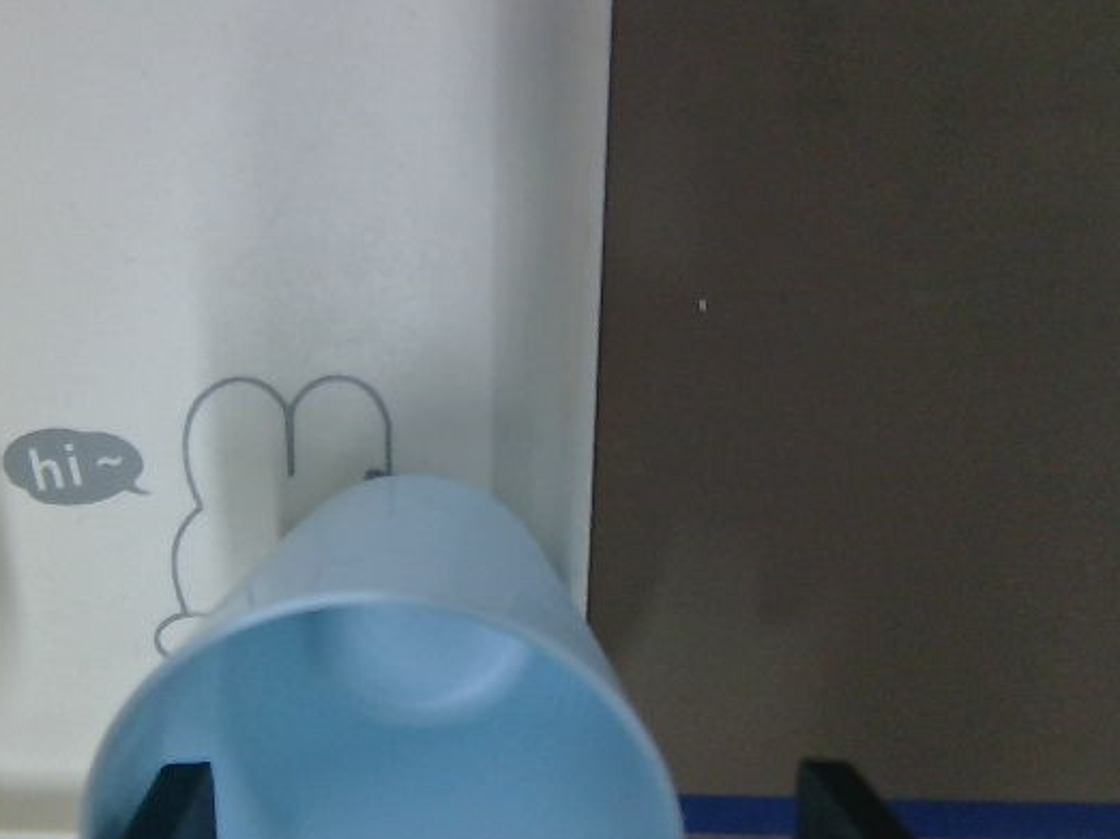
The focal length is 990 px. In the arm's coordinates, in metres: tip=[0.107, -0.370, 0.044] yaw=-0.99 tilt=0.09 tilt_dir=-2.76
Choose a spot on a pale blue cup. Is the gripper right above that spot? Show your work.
Pale blue cup: pixel (391, 747)
Going straight down, the gripper lands at: (504, 665)
Error right in the picture ≈ -0.023 m
Error up in the picture ≈ -0.013 m
Picture right, in the arm's axes = (cos(yaw), sin(yaw)) = (cos(-0.99), sin(-0.99)) = (0.549, -0.836)
Picture up, in the arm's axes = (-sin(yaw), cos(yaw)) = (0.836, 0.549)
Move = error right × picture right + error up × picture up = -0.023 × (0.549, -0.836) + (-0.013) × (0.836, 0.549) = (-0.023, 0.012) m
Goal = tip + move = (0.107, -0.370) + (-0.023, 0.012) = (0.084, -0.358) m
Distance to move = √((-0.023)² + 0.012²) = 0.026 m
Lined up (within 0.02 m)? 0.026 ≥ 0.02, so no
